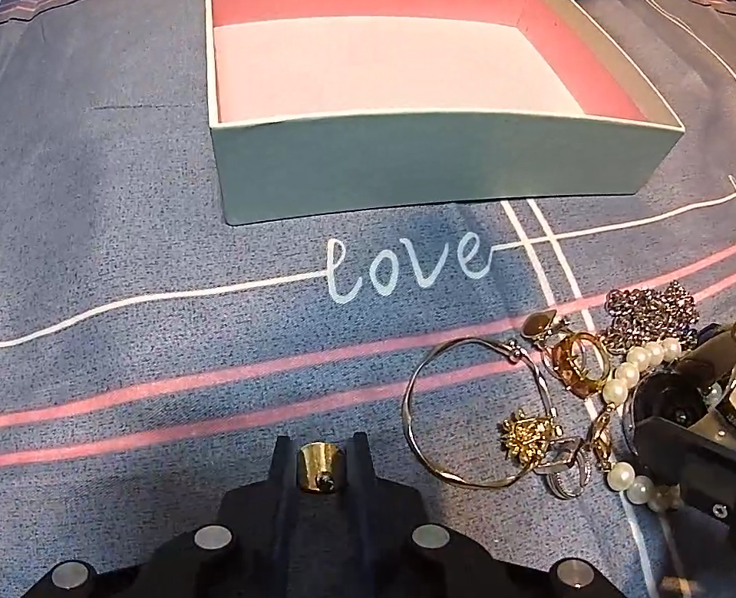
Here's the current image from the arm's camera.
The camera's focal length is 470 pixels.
How long would a straight line from the spot at pixel (594, 229) to the spot at pixel (289, 172) be? (in cm)
13.5 centimetres
Can you tell me which is farther away, the spot at pixel (653, 323) or the spot at pixel (674, 491)?
The spot at pixel (653, 323)
Estimate how far the spot at pixel (461, 127) lies from the spot at pixel (674, 491) in the physical scene. (in cm)
14.6 centimetres
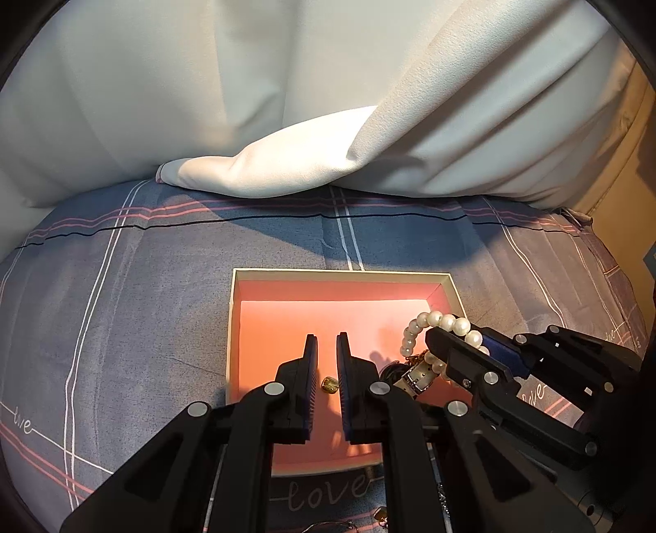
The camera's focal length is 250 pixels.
How long would a straight line from the spot at pixel (358, 361) to the spot at pixel (402, 211) be? (in cm)
28.0 centimetres
Can you tell me which is farther away, the spot at pixel (432, 120) or the spot at pixel (358, 361)?
The spot at pixel (432, 120)
Estimate how far the spot at pixel (291, 122) lies from the spot at pixel (370, 298) in the physical scene. (in cm)
21.2 centimetres
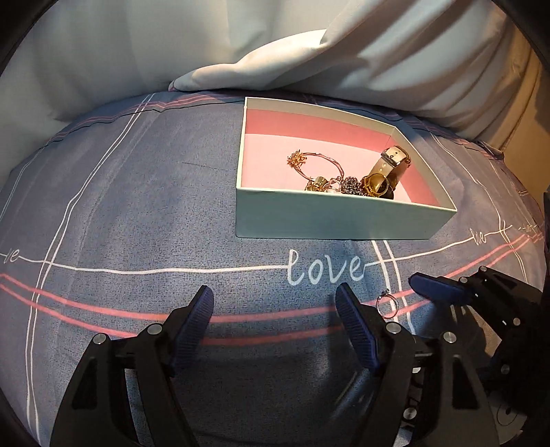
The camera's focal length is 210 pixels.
How long would a straight line from the spot at pixel (445, 153) to the spot at pixel (272, 95) be? (in cm)
36.7 centimetres
Can you tell me which is farther away, the spot at pixel (272, 95) or the spot at pixel (286, 324)?
The spot at pixel (272, 95)
Estimate how far the spot at pixel (261, 386) lies from the spot at pixel (96, 259) in the physical scene. (in cm)
15.1 centimetres
